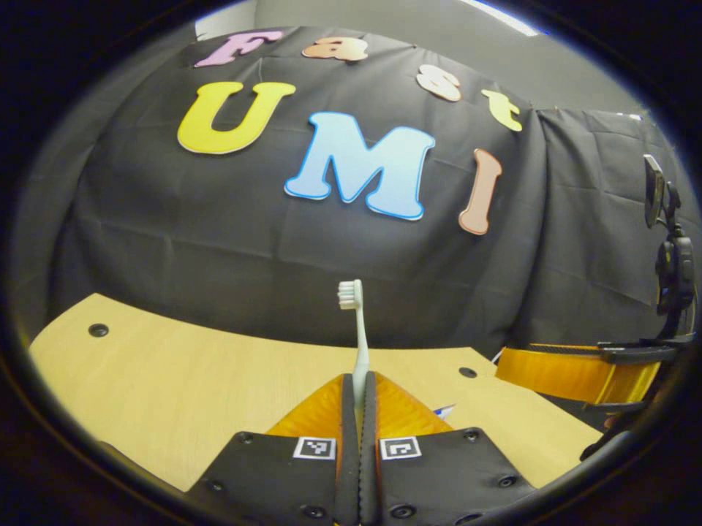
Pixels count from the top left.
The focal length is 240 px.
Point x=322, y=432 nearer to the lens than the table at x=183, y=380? yes
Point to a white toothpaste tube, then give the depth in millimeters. no white toothpaste tube visible
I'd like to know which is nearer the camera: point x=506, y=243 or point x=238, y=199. point x=238, y=199
